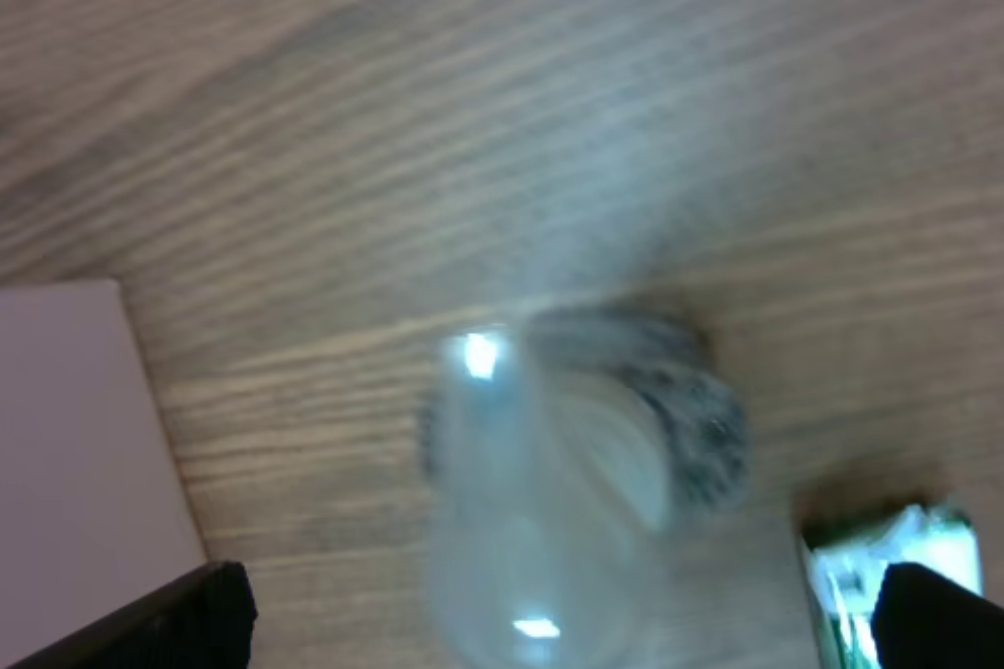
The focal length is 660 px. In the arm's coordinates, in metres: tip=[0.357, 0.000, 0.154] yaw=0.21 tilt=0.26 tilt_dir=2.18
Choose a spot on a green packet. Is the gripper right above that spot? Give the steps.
Green packet: at (920, 534)
Going straight down, the gripper lands at: (598, 373)
Error right in the image ≈ 0.113 m
Error up in the image ≈ -0.048 m
Image right, in the arm's axes = (cos(yaw), sin(yaw)) = (cos(0.21), sin(0.21)) = (0.978, 0.208)
Image up, in the arm's axes = (-sin(yaw), cos(yaw)) = (-0.208, 0.978)
Move = error right · image right + error up · image up = 0.113 · (0.978, 0.208) + (-0.048) · (-0.208, 0.978) = (0.120, -0.023) m
Goal = tip + move = (0.357, 0.000) + (0.120, -0.023) = (0.477, -0.023) m
Distance to move = √(0.120² + (-0.023)²) = 0.122 m
Lined up (within 0.02 m)? 0.122 ≥ 0.02, so no
